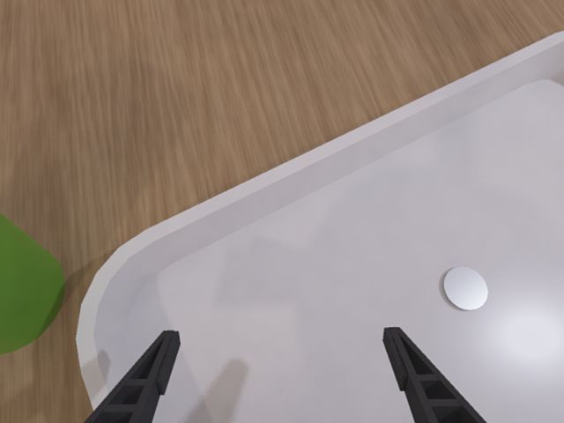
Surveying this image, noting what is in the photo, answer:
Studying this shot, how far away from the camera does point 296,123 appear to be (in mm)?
204

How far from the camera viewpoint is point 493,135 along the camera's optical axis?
0.20m

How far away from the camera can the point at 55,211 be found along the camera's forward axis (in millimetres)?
182

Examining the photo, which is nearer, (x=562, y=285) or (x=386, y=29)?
(x=562, y=285)

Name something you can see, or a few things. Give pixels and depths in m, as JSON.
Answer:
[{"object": "tray", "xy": [360, 265], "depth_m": 0.172}, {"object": "coin", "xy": [464, 288], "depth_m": 0.166}]

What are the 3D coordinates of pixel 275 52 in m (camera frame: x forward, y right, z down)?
(0.223, -0.004, -0.092)

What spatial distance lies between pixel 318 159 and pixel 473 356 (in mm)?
102

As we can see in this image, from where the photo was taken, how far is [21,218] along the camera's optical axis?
0.593 ft

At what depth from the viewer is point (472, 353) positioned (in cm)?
15.8

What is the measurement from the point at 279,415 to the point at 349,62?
0.602 ft

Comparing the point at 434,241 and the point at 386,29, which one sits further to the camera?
the point at 386,29

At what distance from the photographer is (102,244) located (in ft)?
0.58

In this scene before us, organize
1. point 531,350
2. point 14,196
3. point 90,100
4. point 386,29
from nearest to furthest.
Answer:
point 531,350 < point 14,196 < point 90,100 < point 386,29

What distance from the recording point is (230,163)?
0.19 m

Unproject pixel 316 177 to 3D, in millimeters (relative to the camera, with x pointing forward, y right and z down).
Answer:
(172, 15, -15)

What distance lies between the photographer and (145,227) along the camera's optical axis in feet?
0.59

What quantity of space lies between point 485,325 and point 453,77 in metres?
0.14

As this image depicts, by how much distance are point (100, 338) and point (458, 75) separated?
0.22m
